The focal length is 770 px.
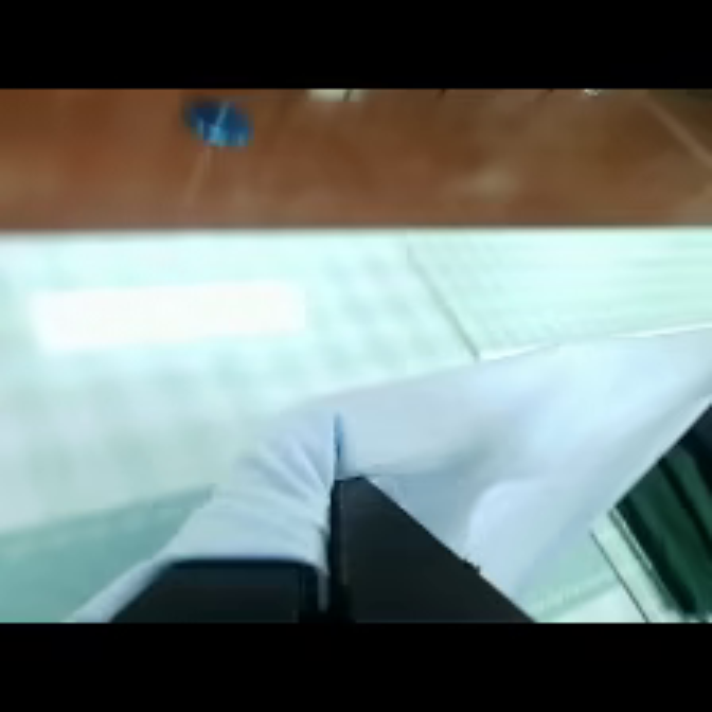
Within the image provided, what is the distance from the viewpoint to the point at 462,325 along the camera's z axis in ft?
3.68

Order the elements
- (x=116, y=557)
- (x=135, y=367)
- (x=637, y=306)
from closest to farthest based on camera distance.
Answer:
(x=116, y=557), (x=135, y=367), (x=637, y=306)

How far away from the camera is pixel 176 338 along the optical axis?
859 millimetres

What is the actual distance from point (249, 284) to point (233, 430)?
22.7cm

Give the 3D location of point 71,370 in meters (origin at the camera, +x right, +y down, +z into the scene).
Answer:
(-0.263, 0.002, 0.771)

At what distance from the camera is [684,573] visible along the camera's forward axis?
98.8 cm

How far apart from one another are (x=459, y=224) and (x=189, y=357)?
64.7 centimetres

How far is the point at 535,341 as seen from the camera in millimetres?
1186

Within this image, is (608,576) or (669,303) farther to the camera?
(669,303)

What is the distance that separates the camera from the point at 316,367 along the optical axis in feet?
3.06

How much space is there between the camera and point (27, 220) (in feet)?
2.83

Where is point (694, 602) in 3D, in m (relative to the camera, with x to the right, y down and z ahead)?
(0.463, 0.299, 0.975)

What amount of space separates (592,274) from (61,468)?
1.04 metres

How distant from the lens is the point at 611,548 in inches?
38.93

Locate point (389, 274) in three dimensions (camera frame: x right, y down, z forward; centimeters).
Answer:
(8.4, -13.6, 111.4)

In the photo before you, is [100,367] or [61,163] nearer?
[100,367]

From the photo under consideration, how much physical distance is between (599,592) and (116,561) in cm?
58.8

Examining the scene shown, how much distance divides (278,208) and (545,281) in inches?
19.53

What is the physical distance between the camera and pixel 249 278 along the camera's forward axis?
973mm

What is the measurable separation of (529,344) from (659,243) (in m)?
0.64

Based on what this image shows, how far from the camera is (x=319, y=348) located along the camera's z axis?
0.96 m

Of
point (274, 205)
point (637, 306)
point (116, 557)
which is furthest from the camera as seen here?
point (637, 306)

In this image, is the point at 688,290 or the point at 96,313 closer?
the point at 96,313
